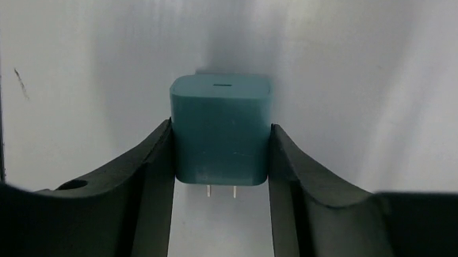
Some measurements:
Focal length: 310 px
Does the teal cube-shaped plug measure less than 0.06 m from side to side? Yes.
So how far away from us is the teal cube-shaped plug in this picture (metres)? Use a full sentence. The teal cube-shaped plug appears at a camera distance of 0.12 m.
